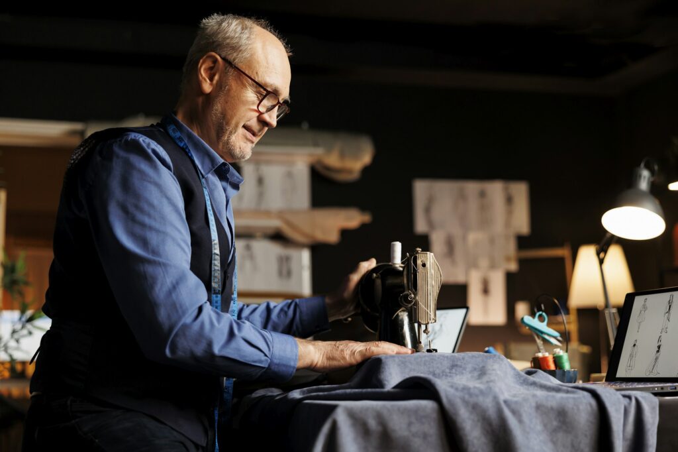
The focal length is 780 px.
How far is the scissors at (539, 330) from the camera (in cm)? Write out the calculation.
Edges: (521, 317), (561, 345)
Actual size parallel to the image plane: about 13.7 cm
Size in pixels = sqrt((561 - 521)^2 + (345 - 317)^2) = 49 px
Distance = focal length * actual size / size in pixels = 780 * 13.7 / 49 = 218.1 cm
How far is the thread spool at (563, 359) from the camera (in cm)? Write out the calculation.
Edges: (559, 349), (564, 370)
Actual size parallel to the image plane: about 5.7 cm
Size in pixels = sqrt((564 - 559)^2 + (370 - 349)^2) = 22 px
Distance = focal length * actual size / size in pixels = 780 * 5.7 / 22 = 202.1 cm
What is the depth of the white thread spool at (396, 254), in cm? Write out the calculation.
Edges: (396, 241), (396, 265)
Actual size parallel to the image plane: about 6.0 cm
Size in pixels = 265 - 241 = 24 px
Distance = focal length * actual size / size in pixels = 780 * 6.0 / 24 = 195.0 cm
